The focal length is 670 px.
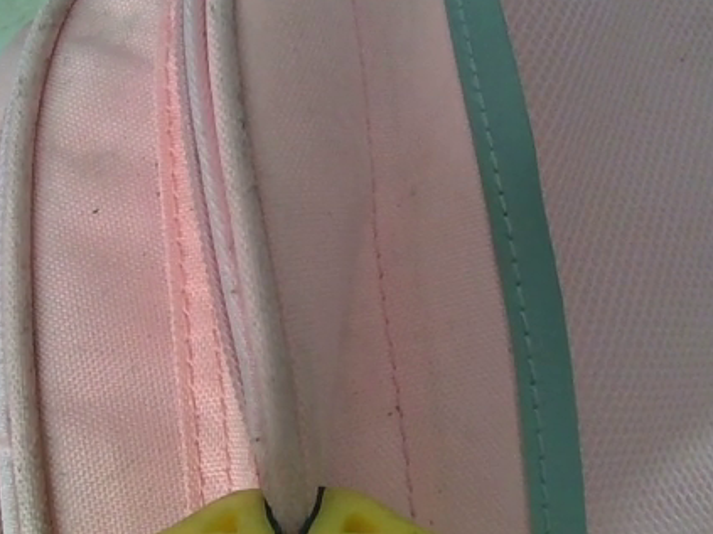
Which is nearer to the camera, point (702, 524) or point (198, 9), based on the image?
point (198, 9)

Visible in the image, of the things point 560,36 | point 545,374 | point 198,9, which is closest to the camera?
point 198,9

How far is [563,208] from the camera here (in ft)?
0.473

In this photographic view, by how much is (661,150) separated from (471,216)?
0.054 m

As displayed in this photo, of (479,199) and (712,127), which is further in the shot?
(712,127)

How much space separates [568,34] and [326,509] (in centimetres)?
11.6

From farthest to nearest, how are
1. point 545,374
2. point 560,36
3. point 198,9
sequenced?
1. point 560,36
2. point 545,374
3. point 198,9

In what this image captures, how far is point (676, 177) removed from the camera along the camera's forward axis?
153mm

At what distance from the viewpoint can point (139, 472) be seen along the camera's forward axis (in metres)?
0.108

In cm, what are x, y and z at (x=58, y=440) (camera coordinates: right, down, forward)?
(-5.1, 3.0, 10.7)

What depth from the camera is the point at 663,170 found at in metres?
0.153

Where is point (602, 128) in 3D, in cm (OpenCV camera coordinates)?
(5.3, -3.0, 15.0)

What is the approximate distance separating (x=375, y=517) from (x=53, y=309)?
0.069 metres

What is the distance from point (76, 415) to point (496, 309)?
0.078 m

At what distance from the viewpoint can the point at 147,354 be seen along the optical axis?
4.45 inches

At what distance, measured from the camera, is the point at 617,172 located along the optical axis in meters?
0.149

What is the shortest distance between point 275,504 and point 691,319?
0.345 feet

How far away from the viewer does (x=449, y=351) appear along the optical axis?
0.408ft

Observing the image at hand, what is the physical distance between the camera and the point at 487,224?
0.129m

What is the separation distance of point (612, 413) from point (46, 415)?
10.9cm

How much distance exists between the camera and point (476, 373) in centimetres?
12.5

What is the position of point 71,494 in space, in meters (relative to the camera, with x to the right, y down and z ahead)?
(-0.048, 0.038, 0.106)
